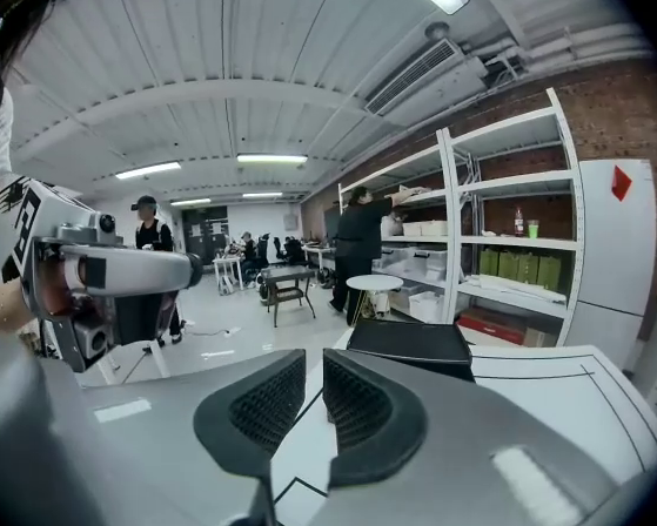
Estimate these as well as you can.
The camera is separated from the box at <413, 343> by 34.8 cm.
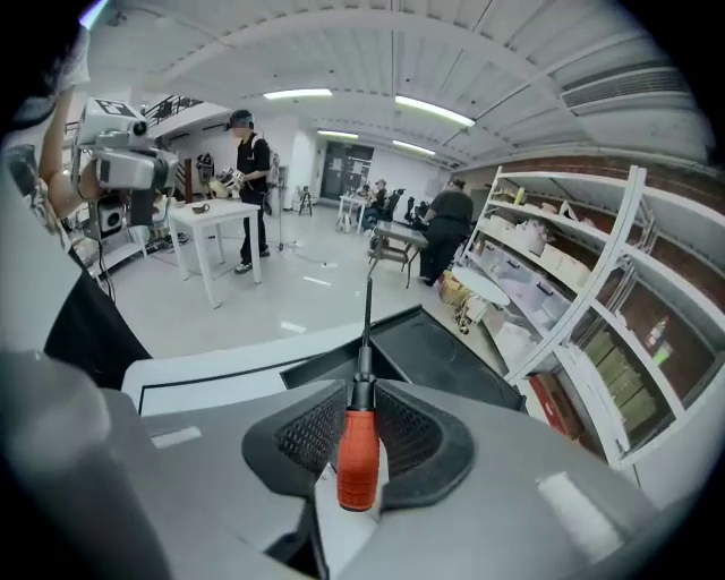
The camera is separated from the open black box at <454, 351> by 24.5 cm.
